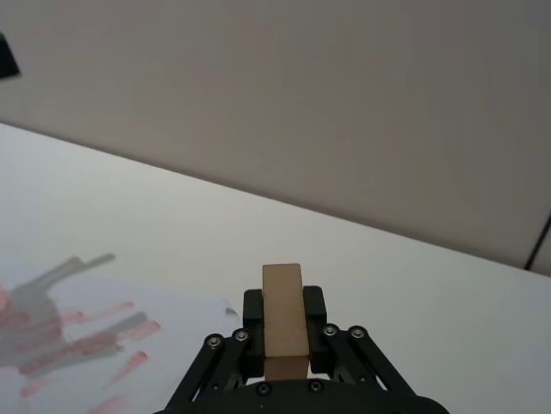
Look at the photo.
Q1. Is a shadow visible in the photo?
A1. Yes, a grey shadow.

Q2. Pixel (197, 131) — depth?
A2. 47.0cm

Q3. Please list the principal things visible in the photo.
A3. Gripper, light-brown block, white surface, paper with red marks, wall

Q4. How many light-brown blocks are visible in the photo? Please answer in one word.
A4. One

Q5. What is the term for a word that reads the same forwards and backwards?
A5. A palindrome

